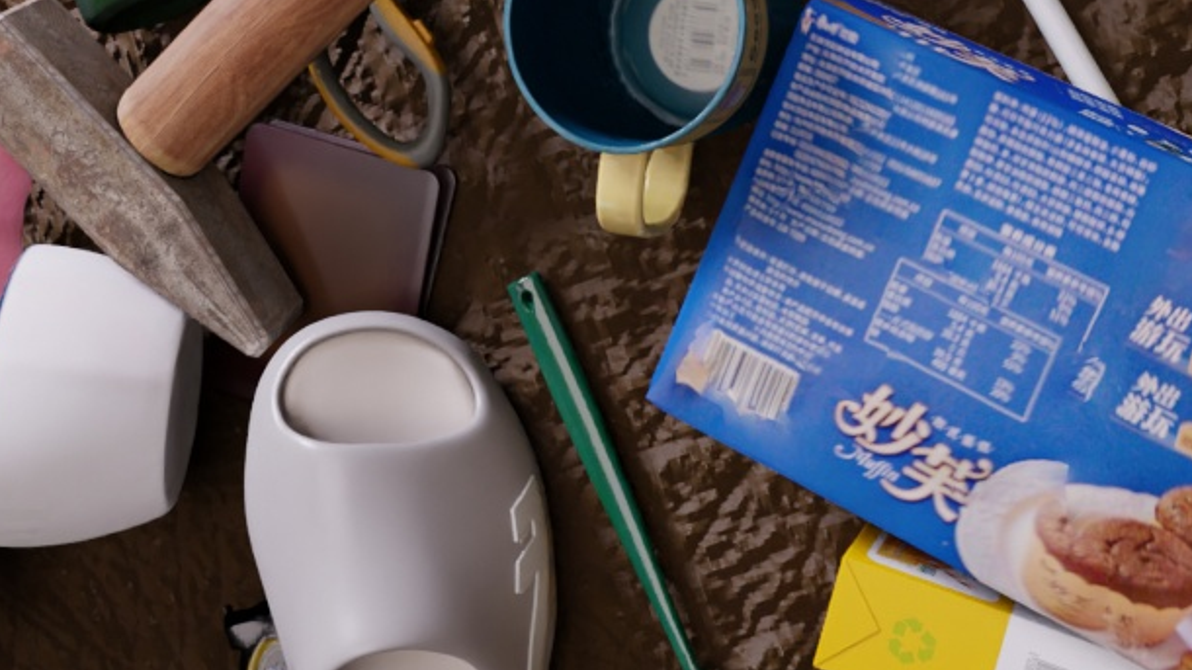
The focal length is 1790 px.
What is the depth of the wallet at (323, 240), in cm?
71.6
